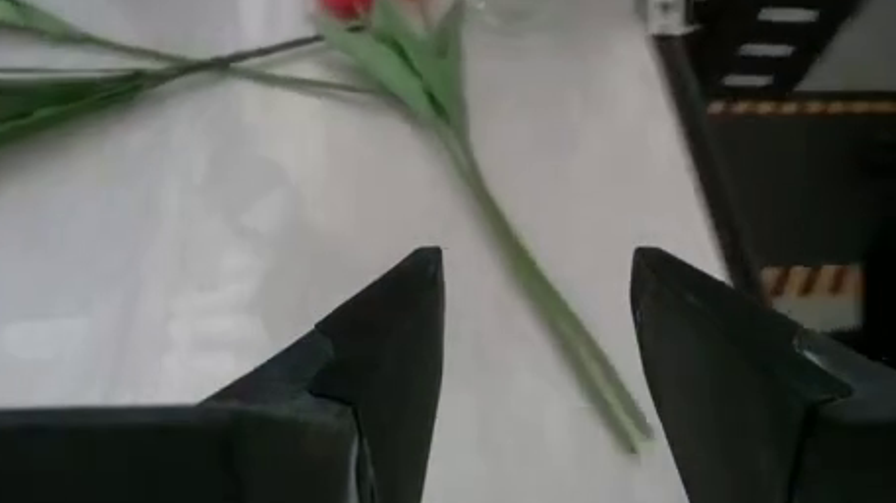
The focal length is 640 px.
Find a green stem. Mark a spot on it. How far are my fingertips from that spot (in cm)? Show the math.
Where the fingertips would meet: at (539, 280), depth ≈ 11.0 cm
Green stem: at (580, 348), depth ≈ 29.0 cm
Forward = object depth − fingertip depth = 29.0 − 11.0 = 18.0 cm
Right of the fingertips ≈ 3.6 cm
Down from the fingertips ≈ 6.3 cm
Total distance = √(forward² + right² + down²) = √(18.0² + 3.6² + 6.3²) = 19.4 cm
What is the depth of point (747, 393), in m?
0.07
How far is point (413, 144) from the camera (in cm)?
34.7
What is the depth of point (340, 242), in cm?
30.9
